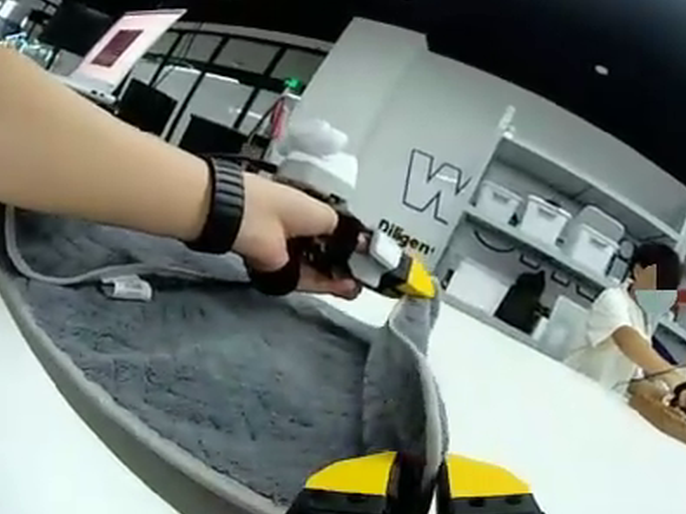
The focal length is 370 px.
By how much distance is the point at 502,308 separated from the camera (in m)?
2.332

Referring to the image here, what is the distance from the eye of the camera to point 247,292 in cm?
33.4

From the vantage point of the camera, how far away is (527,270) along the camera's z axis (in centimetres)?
259.1

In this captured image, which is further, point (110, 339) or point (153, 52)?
point (153, 52)

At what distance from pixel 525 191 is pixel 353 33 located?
2021mm

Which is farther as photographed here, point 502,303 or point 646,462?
point 502,303

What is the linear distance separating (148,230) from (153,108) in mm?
3282

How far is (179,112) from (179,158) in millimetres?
4752

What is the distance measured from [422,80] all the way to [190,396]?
3228 mm

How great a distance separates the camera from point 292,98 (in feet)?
11.789

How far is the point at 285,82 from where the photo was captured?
376.7 centimetres

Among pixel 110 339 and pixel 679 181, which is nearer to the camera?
pixel 110 339

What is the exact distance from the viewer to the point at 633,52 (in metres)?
1.568

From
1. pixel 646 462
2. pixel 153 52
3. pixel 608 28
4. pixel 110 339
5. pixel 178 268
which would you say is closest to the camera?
pixel 110 339

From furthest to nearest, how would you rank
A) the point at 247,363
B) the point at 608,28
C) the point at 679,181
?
1. the point at 679,181
2. the point at 608,28
3. the point at 247,363

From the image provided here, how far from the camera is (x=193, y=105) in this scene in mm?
4066

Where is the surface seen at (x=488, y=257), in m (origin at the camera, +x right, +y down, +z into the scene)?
(1.118, -0.003, 2.678)

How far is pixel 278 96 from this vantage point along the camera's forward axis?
376.7 cm

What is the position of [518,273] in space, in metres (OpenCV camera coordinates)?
(1.346, 0.115, 2.607)

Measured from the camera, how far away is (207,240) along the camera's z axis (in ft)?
0.706

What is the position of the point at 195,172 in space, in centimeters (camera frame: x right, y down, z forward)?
(-8.9, -5.1, 20.4)

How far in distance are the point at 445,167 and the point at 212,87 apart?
307.1 centimetres

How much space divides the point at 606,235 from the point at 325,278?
2.306m
